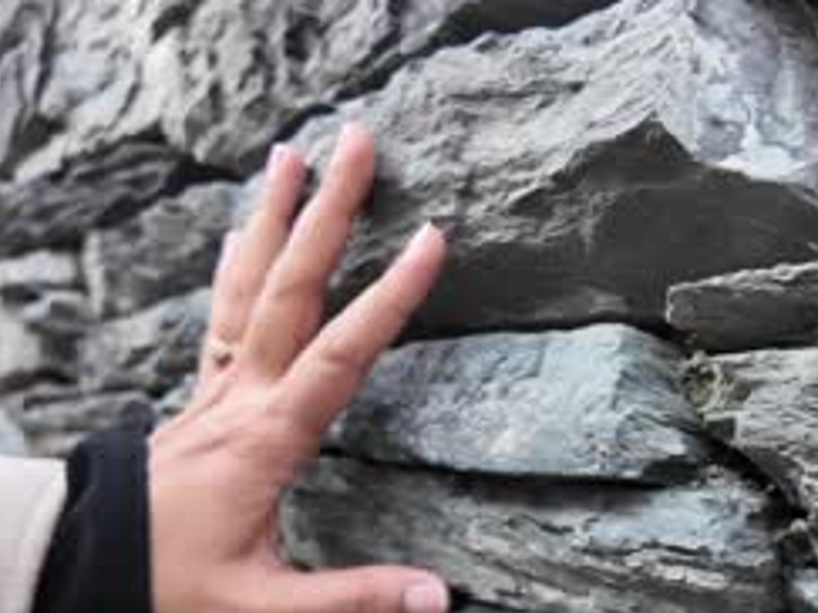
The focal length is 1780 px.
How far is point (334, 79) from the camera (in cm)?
71.7
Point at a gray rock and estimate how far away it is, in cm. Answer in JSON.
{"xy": [530, 554], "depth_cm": 63.1}
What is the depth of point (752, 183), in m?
0.558
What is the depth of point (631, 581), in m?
0.591
